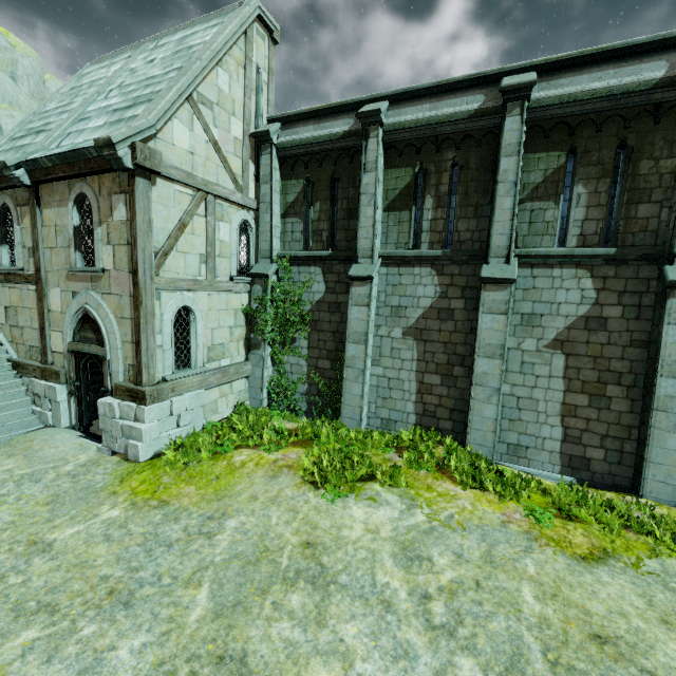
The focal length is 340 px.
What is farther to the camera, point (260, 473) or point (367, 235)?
point (367, 235)

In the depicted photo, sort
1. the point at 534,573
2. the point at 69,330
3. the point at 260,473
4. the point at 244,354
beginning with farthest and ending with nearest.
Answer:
the point at 244,354, the point at 69,330, the point at 260,473, the point at 534,573

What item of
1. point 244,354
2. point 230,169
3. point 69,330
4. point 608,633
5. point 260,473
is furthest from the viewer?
point 244,354

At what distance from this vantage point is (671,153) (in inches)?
296

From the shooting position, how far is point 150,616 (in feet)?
15.3

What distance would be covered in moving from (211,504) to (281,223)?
29.3ft

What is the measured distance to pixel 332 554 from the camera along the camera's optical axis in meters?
5.81

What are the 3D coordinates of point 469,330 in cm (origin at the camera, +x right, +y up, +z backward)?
(368, 22, -945)

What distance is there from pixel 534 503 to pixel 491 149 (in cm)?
863

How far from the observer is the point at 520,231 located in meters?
8.88

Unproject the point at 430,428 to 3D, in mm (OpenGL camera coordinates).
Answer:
(2675, -2613, -9781)

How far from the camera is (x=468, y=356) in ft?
31.1

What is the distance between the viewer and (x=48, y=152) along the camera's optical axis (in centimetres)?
895

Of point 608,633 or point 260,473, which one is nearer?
point 608,633

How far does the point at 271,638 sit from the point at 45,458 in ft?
25.7

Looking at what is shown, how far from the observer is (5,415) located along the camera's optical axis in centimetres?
977

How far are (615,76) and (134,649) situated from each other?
45.0ft

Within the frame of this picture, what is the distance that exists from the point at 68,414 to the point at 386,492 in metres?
9.52

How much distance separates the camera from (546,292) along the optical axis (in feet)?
28.5

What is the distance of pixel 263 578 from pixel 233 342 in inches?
296

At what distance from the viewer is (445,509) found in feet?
21.9

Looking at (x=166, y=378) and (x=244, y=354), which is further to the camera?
(x=244, y=354)

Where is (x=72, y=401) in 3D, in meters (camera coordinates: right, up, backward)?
(-7.74, -1.86, -9.85)
